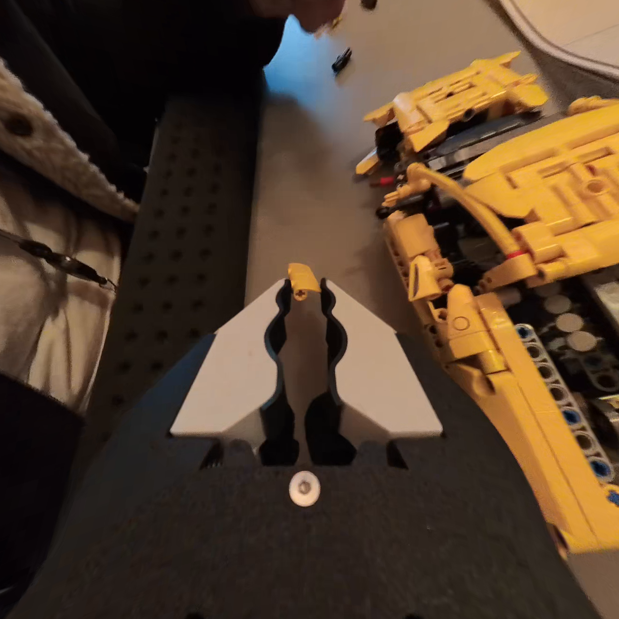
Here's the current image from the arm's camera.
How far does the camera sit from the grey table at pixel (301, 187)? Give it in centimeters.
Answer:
22.0 centimeters.
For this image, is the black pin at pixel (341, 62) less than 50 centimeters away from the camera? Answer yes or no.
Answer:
Yes.
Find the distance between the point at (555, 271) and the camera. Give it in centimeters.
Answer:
8.8 centimeters.
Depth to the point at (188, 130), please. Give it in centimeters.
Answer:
24.8 centimeters.
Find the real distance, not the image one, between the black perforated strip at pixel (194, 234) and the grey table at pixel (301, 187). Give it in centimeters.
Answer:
9.6 centimeters.
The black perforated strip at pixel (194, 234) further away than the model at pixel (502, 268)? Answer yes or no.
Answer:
Yes.
